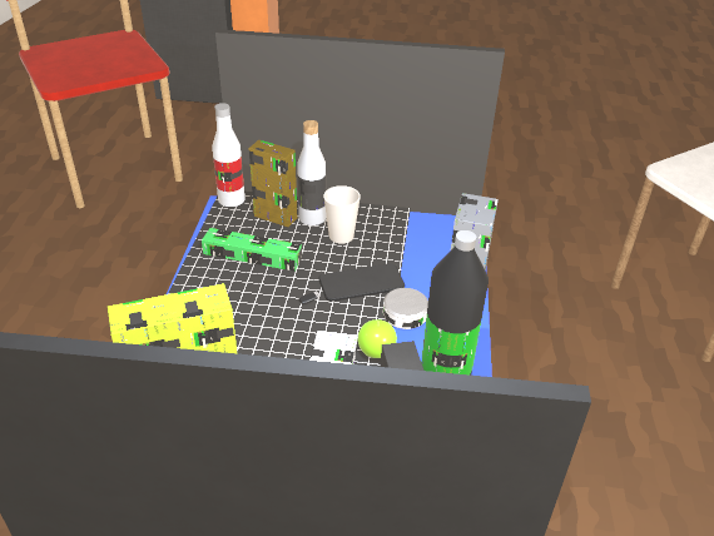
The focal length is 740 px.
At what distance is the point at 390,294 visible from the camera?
140.0 centimetres

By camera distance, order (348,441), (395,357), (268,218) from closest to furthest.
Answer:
(348,441) → (395,357) → (268,218)

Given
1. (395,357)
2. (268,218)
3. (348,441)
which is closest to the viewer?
(348,441)

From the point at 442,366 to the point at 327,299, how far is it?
1.030ft

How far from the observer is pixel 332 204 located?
1503 millimetres

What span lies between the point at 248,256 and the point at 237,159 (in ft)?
0.766

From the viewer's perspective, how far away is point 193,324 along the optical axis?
1.067 m

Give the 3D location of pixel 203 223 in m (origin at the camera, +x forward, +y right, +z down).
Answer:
(1.616, -0.333, -0.096)

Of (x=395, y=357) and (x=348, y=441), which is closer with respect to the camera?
(x=348, y=441)

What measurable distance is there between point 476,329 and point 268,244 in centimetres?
51.6

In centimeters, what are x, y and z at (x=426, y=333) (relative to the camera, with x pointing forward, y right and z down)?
(120.3, 11.3, 10.7)

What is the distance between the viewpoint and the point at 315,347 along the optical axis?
129.6 centimetres

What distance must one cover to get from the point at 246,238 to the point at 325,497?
0.794 meters

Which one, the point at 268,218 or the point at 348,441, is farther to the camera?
the point at 268,218

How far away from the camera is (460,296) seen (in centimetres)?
110.6

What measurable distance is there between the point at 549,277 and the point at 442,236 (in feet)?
3.379

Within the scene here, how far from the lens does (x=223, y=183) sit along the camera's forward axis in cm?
162.8

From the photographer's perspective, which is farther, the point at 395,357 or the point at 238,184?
the point at 238,184

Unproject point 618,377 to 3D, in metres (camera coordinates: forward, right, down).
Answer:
(2.172, 0.767, 0.322)

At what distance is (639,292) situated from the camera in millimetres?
2468

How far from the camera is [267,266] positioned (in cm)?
150.9

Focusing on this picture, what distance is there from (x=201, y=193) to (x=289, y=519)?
2145mm

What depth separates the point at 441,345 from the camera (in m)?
1.180
